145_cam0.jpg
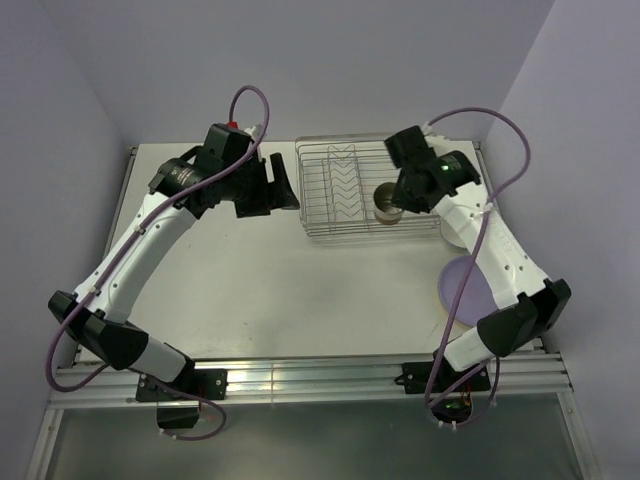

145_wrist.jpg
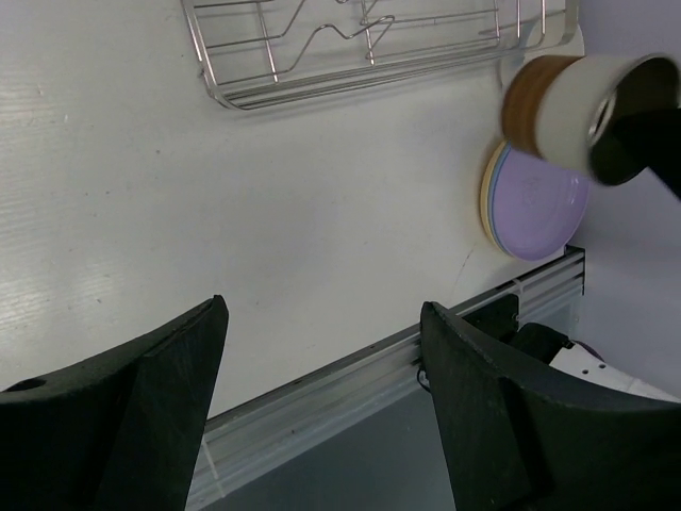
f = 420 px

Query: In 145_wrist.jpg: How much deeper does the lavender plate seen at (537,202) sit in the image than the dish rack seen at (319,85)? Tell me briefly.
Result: The lavender plate seen at (537,202) is farther by 187 millimeters.
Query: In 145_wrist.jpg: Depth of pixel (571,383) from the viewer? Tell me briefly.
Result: The depth is 77 millimeters.
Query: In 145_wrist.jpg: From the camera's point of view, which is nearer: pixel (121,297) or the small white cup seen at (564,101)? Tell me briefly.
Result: The small white cup seen at (564,101) is closest.
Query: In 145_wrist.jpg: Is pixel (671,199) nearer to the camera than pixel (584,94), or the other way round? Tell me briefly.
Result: Pixel (584,94) is the nearer one.
